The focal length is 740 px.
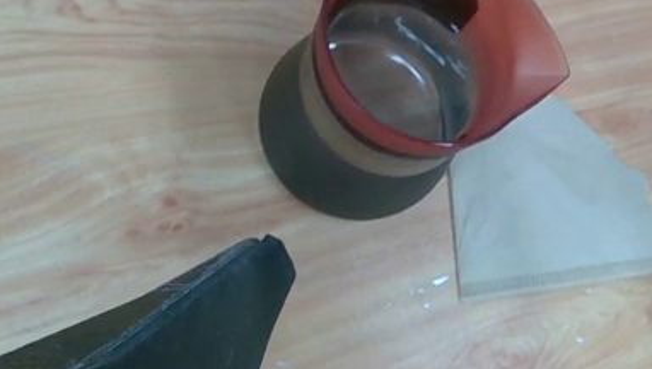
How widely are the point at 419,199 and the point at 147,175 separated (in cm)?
11.8

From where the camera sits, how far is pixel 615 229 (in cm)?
36.1

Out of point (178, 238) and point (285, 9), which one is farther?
point (285, 9)

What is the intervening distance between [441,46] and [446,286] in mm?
118

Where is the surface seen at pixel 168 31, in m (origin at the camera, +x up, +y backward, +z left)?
(0.068, -0.348, 0.067)

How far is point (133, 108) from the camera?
13.43 inches

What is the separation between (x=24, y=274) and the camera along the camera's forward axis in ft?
1.068

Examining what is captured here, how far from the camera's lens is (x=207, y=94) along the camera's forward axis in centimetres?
34.7

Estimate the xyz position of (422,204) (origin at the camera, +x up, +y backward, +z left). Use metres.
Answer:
(-0.009, -0.354, -0.047)

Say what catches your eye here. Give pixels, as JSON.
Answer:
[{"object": "red-rimmed glass carafe", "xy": [412, 69]}]

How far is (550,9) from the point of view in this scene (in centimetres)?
38.0

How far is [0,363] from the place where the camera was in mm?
94

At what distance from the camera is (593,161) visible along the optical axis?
1.203 feet

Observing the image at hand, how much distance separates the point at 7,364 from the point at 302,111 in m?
0.207

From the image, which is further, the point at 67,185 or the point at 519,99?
the point at 67,185

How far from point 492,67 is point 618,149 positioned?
0.484ft

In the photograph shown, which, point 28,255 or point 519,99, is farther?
point 28,255

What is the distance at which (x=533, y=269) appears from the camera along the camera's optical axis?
35.4cm
